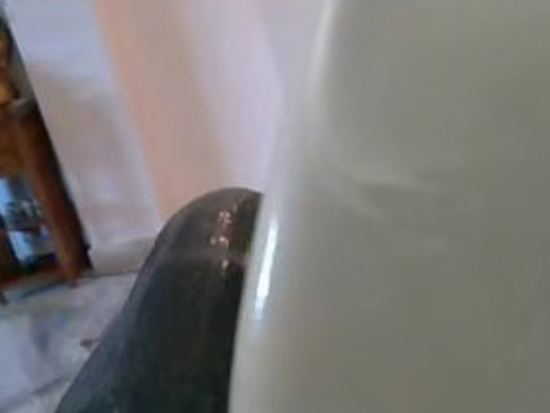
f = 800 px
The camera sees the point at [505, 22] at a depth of 6.5 cm.
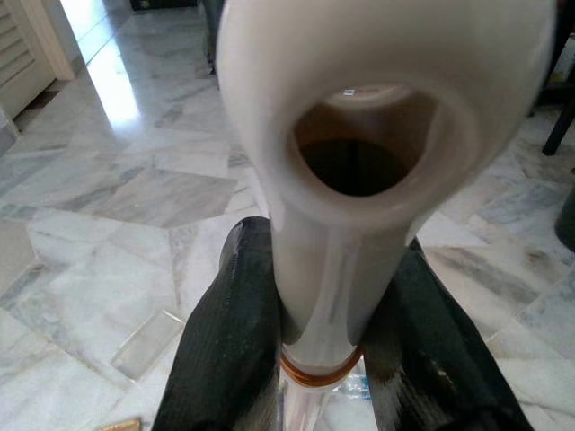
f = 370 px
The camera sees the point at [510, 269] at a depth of 101.1 cm.
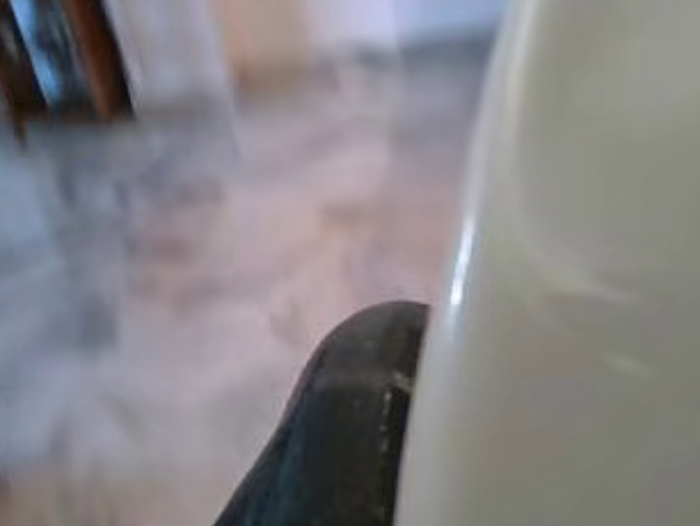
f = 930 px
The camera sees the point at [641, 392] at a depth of 6.8 cm.
